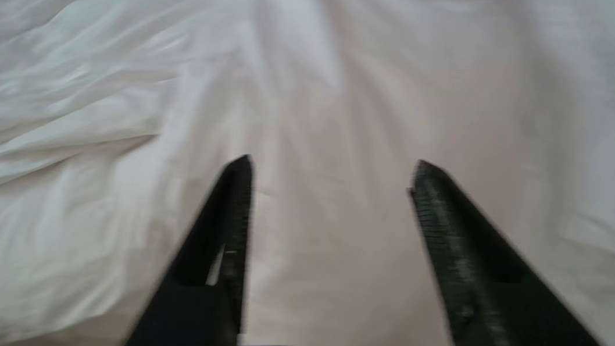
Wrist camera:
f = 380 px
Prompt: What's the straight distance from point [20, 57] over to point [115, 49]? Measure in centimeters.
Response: They're about 10.0 centimeters apart.

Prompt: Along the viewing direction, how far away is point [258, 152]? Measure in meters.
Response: Roughly 0.289 meters.

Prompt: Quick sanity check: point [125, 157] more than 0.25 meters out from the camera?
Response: yes

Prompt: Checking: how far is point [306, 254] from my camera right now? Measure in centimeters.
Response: 29.2 centimeters or so.

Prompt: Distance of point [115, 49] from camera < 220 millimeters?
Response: no

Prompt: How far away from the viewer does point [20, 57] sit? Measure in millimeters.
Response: 420 millimeters or so.

